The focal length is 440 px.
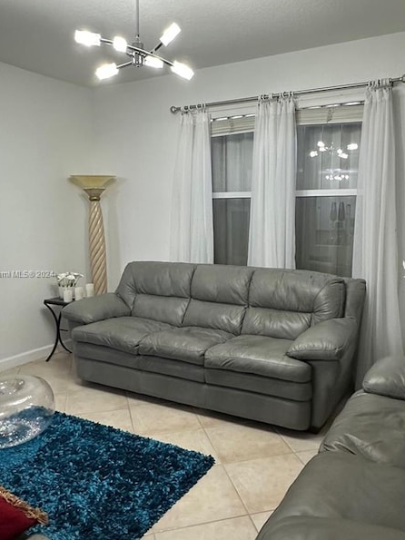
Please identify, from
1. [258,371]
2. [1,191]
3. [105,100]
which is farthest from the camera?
[105,100]

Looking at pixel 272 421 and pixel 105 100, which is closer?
pixel 272 421

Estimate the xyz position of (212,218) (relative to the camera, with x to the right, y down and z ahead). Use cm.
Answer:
(10, -48, 414)

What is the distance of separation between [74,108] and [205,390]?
3.27 meters

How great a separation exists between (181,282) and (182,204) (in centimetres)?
78

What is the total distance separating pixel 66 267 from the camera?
15.5 feet

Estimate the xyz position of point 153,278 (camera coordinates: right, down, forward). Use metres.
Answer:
(-0.45, 0.08, 4.05)

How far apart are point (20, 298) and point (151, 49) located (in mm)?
2506

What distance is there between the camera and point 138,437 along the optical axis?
2772 mm

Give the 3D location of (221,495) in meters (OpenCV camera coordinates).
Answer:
(0.10, 1.14, 2.21)

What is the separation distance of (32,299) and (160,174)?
175 centimetres

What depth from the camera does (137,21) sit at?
2735 mm

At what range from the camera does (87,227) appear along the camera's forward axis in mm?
4905

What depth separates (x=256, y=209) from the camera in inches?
150

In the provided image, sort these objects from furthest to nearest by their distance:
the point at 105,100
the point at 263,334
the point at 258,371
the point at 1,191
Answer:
the point at 105,100, the point at 1,191, the point at 263,334, the point at 258,371

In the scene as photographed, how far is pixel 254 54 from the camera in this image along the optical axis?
12.2 feet

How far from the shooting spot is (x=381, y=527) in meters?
1.06

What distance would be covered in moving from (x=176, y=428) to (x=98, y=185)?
2630mm

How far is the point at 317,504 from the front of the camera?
51.3 inches

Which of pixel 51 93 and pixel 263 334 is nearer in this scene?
pixel 263 334

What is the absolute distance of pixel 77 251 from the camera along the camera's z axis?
4848 millimetres

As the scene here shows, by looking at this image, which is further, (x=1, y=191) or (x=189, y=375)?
(x=1, y=191)

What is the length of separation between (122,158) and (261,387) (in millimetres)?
2959
